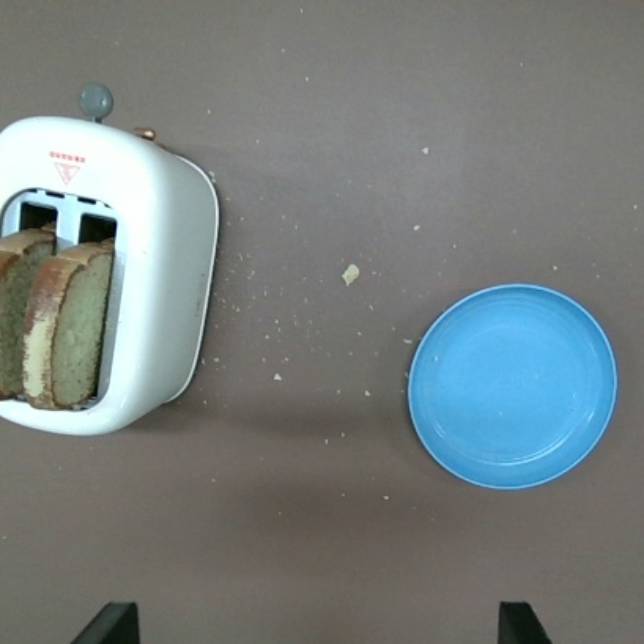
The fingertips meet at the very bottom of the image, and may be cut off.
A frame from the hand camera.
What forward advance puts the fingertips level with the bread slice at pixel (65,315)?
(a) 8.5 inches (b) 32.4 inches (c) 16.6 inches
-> a
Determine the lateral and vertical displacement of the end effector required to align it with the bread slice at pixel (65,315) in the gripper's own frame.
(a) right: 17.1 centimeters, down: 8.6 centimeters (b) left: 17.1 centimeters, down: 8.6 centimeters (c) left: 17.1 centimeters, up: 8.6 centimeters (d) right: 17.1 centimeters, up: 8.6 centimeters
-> c
